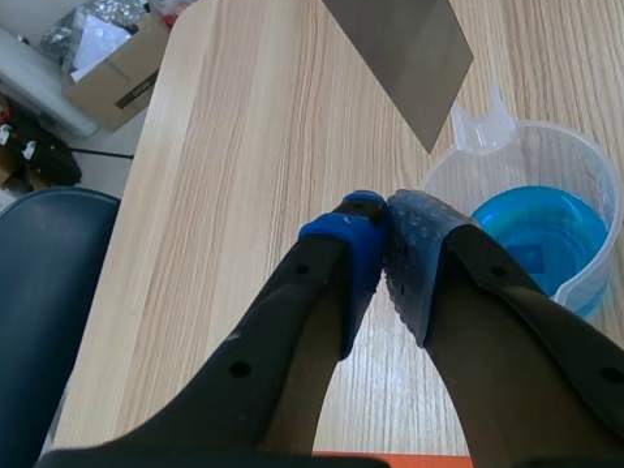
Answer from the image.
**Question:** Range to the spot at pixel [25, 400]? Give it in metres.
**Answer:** Approximately 0.509 m

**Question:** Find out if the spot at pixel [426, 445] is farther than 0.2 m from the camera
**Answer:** Yes

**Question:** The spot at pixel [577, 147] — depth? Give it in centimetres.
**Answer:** Approximately 22.3 cm

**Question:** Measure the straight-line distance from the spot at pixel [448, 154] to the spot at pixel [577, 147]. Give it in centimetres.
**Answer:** Approximately 6.1 cm

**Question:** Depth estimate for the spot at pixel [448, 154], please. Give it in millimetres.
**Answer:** Approximately 258 mm

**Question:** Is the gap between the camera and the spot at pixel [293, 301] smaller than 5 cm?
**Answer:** No

